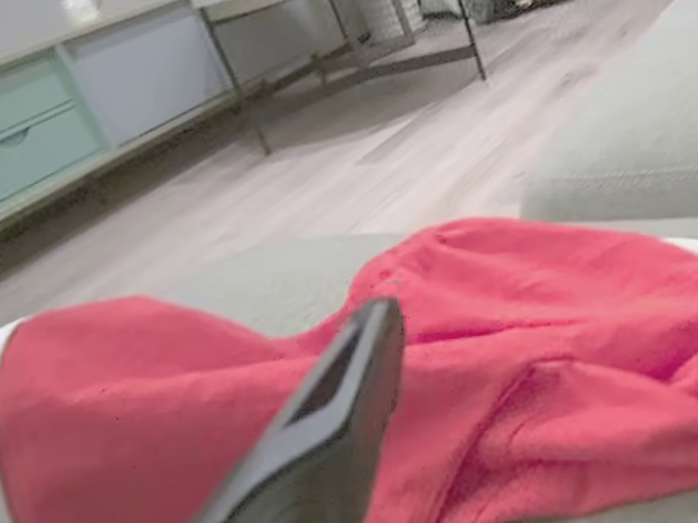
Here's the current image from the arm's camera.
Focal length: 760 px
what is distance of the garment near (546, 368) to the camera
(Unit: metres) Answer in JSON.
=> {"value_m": 0.245}
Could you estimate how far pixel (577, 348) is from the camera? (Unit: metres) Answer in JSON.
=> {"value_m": 0.247}
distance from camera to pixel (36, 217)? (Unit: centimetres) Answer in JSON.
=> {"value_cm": 271.8}
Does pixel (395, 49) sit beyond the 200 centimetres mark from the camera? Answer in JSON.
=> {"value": true}
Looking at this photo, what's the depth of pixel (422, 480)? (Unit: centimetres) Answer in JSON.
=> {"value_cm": 24.1}
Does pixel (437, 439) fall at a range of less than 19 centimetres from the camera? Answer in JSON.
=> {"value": false}
